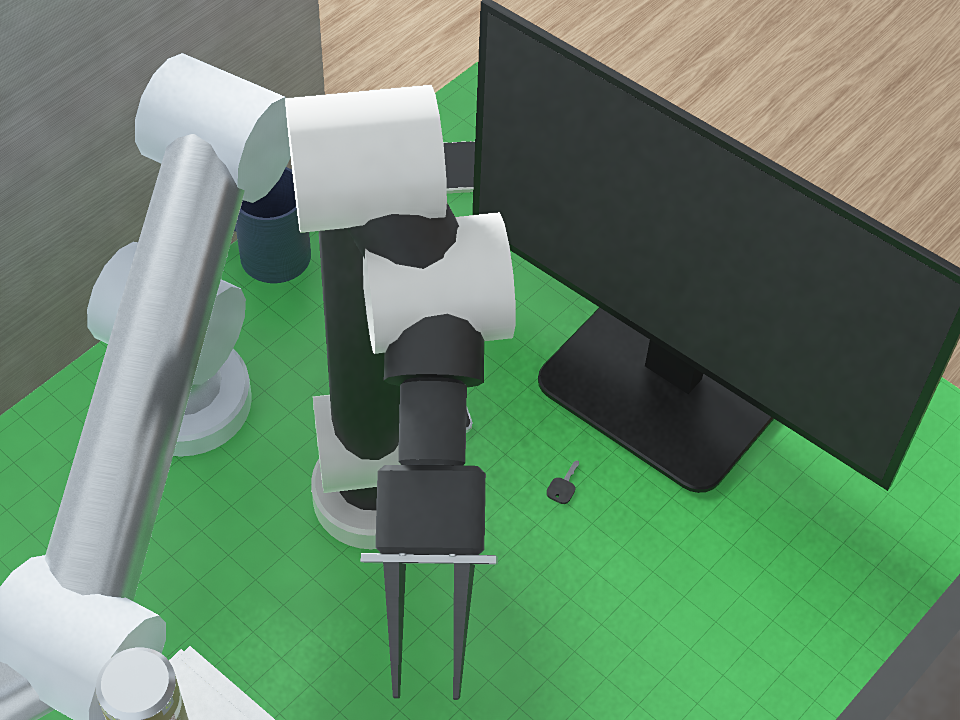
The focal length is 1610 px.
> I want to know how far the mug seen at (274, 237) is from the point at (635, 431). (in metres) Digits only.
0.42
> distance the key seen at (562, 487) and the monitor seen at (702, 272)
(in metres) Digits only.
0.26
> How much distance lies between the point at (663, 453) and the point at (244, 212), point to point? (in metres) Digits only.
0.49
